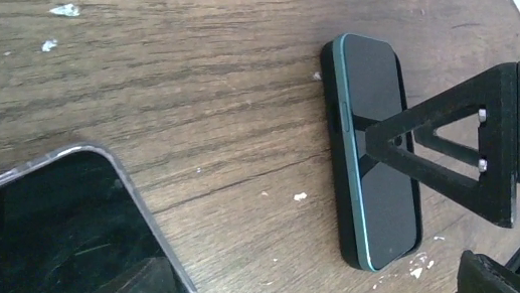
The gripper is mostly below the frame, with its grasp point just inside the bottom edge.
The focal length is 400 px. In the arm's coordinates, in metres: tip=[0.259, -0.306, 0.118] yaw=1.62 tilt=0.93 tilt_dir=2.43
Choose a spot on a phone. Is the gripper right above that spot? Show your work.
Phone: pixel (376, 197)
Spot straight below the gripper: (158, 251)
Offset right in the image: about 0.132 m
Offset up in the image: about 0.025 m
Image right, in the arm's axes = (cos(yaw), sin(yaw)) = (cos(1.62), sin(1.62)) = (-0.049, 0.999)
Image up, in the arm's axes = (-sin(yaw), cos(yaw)) = (-0.999, -0.049)
Move = offset right * image right + offset up * image up = 0.132 * (-0.049, 0.999) + 0.025 * (-0.999, -0.049) = (-0.031, 0.131) m
Target = tip + move = (0.259, -0.306) + (-0.031, 0.131) = (0.228, -0.175) m
Distance to move = sqrt((-0.031)^2 + 0.131^2) = 0.135 m
Lined up (within 0.02 m)? 0.135 >= 0.02, so no
